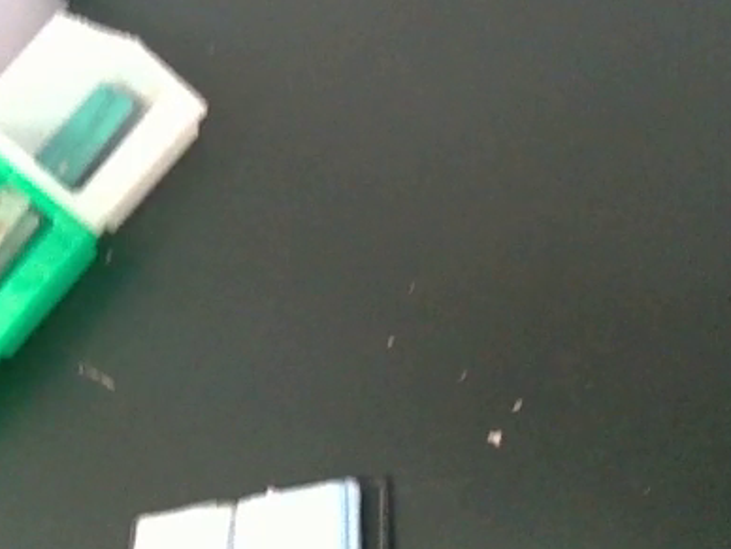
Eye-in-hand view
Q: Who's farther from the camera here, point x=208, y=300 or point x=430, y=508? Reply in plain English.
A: Point x=208, y=300 is the more distant one.
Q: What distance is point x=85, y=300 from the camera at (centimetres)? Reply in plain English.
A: It's 52.0 centimetres away.
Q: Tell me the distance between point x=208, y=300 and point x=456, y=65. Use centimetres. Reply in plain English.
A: approx 21.3 centimetres
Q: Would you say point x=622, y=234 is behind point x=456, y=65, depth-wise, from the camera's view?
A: no
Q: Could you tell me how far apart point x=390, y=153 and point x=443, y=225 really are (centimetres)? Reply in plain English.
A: 7.1 centimetres or so.
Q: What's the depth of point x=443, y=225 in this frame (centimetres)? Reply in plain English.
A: I'd estimate 40.8 centimetres.
